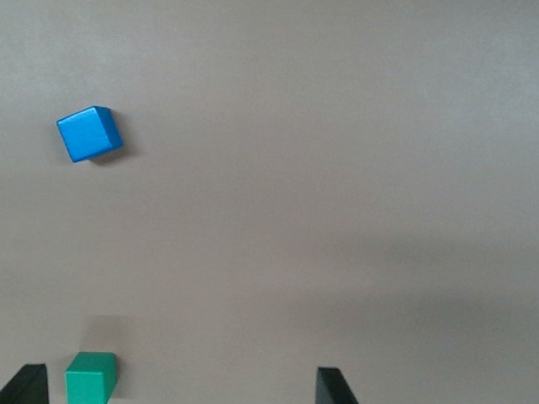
Scanning this image right to left, as in Arabic, would you reach the blue block at 90,133 after or before the centre?
Answer:
After.
If the image were mistakenly rotated a full 360 degrees, which side of centre would the blue block at 90,133 land on, right or left?
Answer:
Left.
